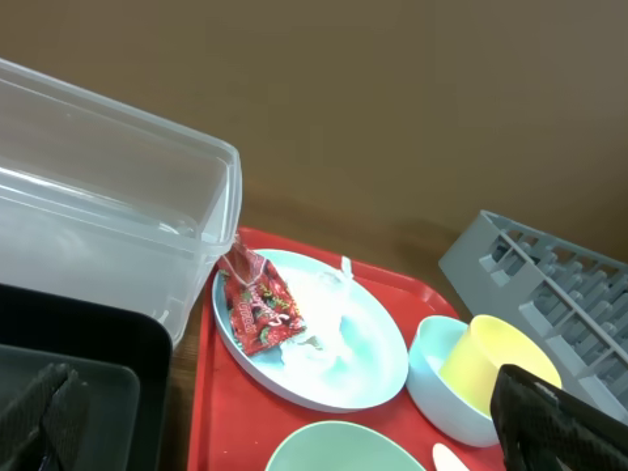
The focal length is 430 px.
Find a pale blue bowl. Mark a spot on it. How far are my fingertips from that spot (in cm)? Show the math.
Where the fingertips would meet: at (285, 386), depth ≈ 9.5 cm
Pale blue bowl: at (453, 416), depth ≈ 33.0 cm
Forward = object depth - fingertip depth = 33.0 - 9.5 = 23.5 cm
Right of the fingertips ≈ 12.9 cm
Down from the fingertips ≈ 10.7 cm
Straight-line distance = sqrt(forward^2 + right^2 + down^2) = sqrt(23.5^2 + 12.9^2 + 10.7^2) = 28.9 cm
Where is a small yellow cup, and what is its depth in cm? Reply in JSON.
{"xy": [493, 346], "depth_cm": 34.1}
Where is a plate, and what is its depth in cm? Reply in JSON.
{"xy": [357, 385], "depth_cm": 34.8}
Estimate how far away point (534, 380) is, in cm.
8.1
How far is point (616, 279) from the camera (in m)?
0.70
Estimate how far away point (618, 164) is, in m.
0.67
